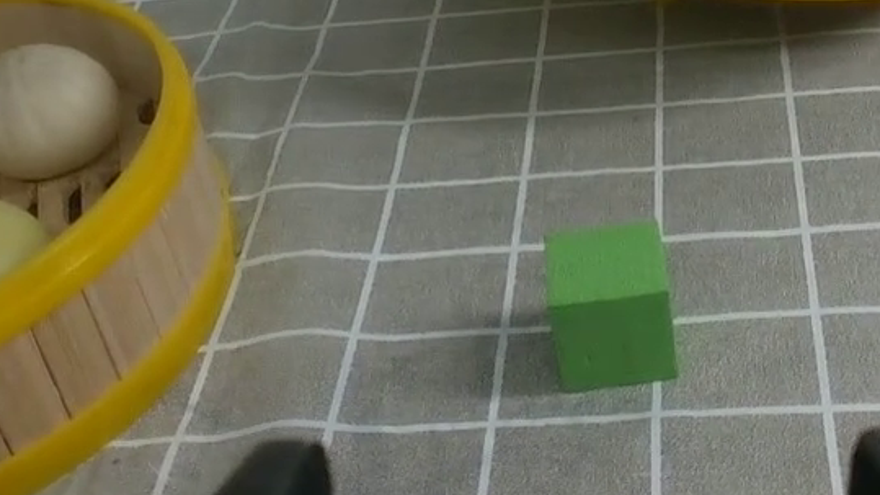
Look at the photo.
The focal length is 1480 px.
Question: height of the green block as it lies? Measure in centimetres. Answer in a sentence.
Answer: Its top is 3.3 centimetres up.

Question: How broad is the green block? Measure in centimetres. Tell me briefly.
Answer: About 3.4 centimetres, judging by the image.

